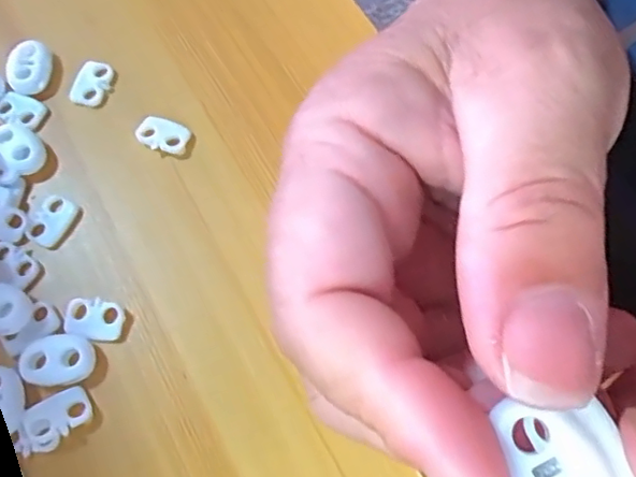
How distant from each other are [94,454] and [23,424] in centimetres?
2.2

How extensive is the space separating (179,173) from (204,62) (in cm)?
4.8

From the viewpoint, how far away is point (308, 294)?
9.4cm

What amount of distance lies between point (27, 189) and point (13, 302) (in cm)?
4.4

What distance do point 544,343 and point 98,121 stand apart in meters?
0.187

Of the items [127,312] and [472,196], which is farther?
[127,312]

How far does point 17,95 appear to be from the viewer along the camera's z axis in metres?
0.225

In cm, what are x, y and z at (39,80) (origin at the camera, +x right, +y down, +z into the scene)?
(-10.4, -5.9, 22.6)

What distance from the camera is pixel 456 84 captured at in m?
0.112

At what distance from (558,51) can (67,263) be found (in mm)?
163

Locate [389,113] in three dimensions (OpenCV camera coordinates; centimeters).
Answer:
(1.3, -2.2, 10.9)

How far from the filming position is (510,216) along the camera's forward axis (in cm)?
9.3

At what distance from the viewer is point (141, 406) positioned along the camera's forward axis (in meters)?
0.184

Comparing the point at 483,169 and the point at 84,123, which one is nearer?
the point at 483,169

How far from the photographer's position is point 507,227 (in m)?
0.093

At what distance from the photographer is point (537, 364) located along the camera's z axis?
85 mm

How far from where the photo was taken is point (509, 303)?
0.294 ft

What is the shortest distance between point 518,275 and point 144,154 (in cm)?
16.0

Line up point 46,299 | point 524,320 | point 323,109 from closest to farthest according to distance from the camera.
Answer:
point 524,320, point 323,109, point 46,299

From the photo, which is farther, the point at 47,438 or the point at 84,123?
the point at 84,123

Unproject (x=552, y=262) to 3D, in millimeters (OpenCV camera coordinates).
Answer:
(35, 4, 90)

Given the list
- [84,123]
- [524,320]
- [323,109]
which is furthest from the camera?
[84,123]

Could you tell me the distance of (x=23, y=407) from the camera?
7.02 inches
